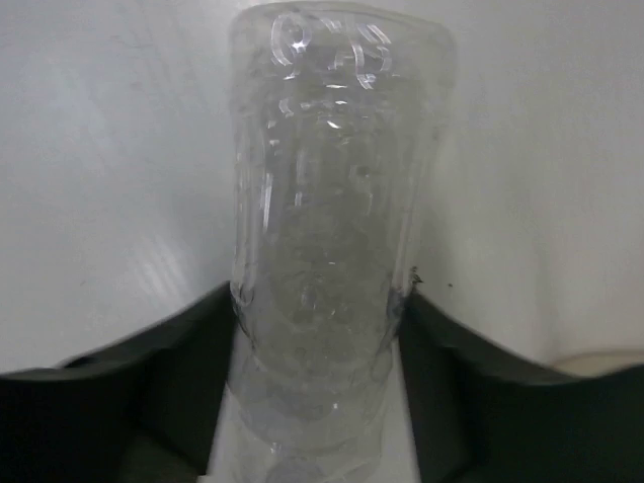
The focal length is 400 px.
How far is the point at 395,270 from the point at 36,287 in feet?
0.497

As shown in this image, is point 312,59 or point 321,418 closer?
point 312,59

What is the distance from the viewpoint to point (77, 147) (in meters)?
0.149

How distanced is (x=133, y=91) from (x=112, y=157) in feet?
0.085

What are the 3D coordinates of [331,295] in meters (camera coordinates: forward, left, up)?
(0.169, -0.004, -0.023)

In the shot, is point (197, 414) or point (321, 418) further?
point (321, 418)

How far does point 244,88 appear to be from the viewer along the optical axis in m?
0.143

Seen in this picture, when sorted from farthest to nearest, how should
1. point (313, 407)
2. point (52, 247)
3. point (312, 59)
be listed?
1. point (313, 407)
2. point (52, 247)
3. point (312, 59)

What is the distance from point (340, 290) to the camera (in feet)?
0.555

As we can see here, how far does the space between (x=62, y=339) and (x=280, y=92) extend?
0.472ft

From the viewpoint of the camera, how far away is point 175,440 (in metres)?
0.084

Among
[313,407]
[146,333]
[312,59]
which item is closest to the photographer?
[146,333]

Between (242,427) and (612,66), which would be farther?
(242,427)

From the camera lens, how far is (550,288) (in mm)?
178

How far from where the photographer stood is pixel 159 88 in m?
0.143

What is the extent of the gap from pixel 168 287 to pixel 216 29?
103mm

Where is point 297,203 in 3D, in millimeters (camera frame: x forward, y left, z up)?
(154, 9, 15)

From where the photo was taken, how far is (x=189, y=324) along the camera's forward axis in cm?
10.0

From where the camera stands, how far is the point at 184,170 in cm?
15.4

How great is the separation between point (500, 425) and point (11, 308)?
19.6 centimetres

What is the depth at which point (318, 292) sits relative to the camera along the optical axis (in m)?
0.168

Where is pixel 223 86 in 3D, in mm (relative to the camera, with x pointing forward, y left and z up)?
(144, 36, 56)

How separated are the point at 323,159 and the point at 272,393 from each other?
0.110 metres
